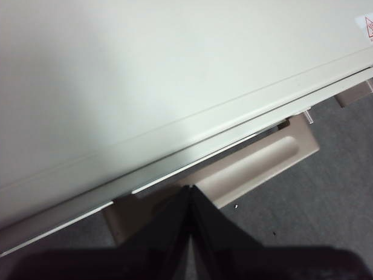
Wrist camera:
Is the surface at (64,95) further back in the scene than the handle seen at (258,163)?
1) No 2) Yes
1)
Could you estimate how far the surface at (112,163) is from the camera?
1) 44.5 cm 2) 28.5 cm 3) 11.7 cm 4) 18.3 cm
3)
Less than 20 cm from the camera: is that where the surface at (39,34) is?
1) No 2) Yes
2)
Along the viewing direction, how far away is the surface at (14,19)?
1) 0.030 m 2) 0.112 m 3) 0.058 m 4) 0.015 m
2)
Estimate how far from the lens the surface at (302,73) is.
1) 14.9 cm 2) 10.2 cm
1)
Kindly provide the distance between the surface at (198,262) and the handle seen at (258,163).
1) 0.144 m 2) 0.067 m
2)
